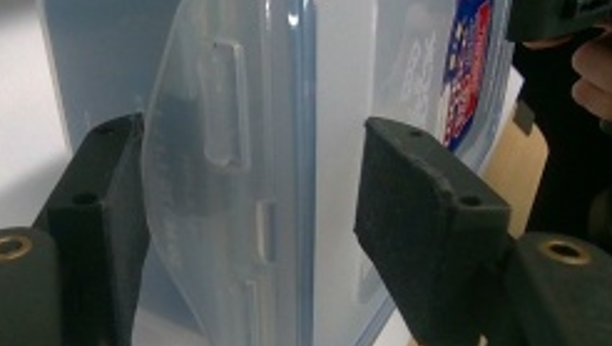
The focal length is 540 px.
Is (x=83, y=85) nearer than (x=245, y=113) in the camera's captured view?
No

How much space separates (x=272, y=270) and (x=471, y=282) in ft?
0.135

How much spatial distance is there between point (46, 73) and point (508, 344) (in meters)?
0.179

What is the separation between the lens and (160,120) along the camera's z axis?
11.4 centimetres

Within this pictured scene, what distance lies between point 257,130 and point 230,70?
0.040 ft

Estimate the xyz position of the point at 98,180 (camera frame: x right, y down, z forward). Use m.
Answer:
(-0.034, 0.001, 0.083)

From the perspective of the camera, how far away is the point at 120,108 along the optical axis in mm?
130

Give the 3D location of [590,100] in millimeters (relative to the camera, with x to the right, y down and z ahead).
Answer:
(147, -38, 309)

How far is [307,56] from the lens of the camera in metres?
0.096

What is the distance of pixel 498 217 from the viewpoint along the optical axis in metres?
0.085

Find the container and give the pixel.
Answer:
(339, 26)

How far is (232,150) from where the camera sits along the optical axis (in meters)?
0.104

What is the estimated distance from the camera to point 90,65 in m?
0.128

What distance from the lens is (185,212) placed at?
121 millimetres

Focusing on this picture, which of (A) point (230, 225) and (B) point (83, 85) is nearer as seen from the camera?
(A) point (230, 225)

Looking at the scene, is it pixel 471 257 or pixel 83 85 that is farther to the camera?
pixel 83 85

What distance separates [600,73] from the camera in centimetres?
29.5
